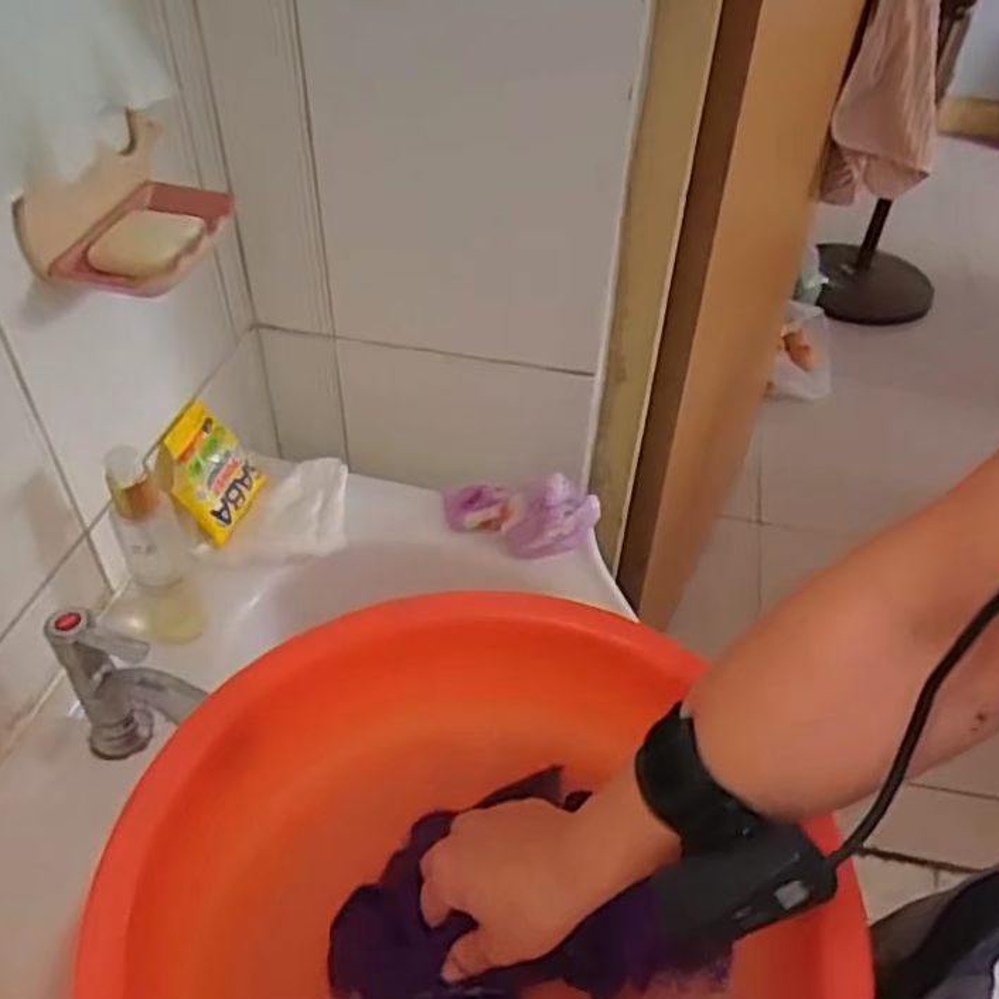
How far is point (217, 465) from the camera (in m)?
0.73
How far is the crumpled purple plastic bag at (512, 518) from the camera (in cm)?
76.5
